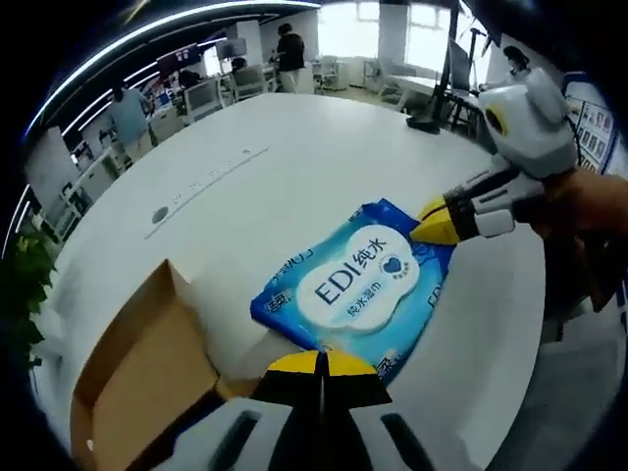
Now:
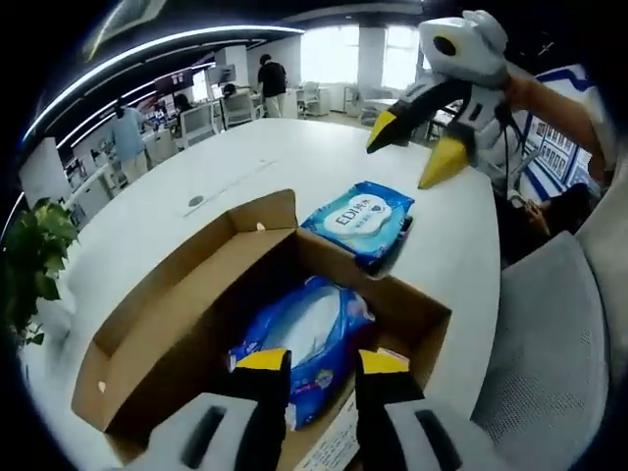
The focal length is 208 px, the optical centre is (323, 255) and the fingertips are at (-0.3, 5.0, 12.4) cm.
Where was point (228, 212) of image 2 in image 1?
[166, 263]
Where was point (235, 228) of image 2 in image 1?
[173, 288]
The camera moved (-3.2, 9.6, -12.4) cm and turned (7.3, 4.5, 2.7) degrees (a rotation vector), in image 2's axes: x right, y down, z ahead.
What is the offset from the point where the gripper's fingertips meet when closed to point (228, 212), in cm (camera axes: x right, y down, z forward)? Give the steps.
In image 1: (166, 263)
Lens distortion: too large to triangulate
Depth ≈ 27.9 cm
Right of the camera ≈ -14.1 cm
Down from the camera ≈ -6.4 cm
From the fingertips = (right, down, depth) - fingertips = (-14.1, -6.4, 27.9) - (-0.3, 5.0, 12.4) = (-13.8, -11.4, 15.5) cm
Between the fingers? no
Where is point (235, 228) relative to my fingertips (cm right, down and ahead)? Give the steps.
In image 1: (173, 288)
Lens distortion: too large to triangulate
Depth ≈ 28.8 cm
Right of the camera ≈ -13.1 cm
Down from the camera ≈ -4.1 cm
From the fingertips = (right, down, depth) - fingertips = (-13.1, -4.1, 28.8) - (-0.3, 5.0, 12.4) = (-12.8, -9.1, 16.4) cm
Between the fingers? no
